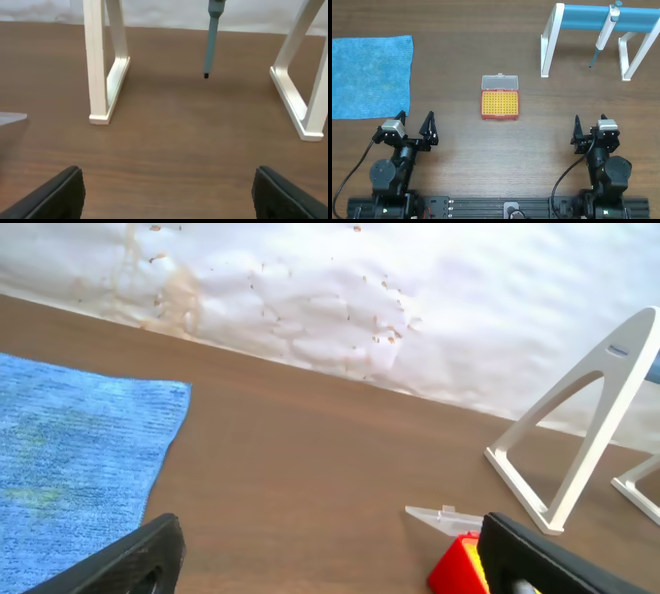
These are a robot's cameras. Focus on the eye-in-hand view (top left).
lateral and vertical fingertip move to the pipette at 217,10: 1.8 inches to the right; 1.0 inches up
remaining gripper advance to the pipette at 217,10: 7.7 inches
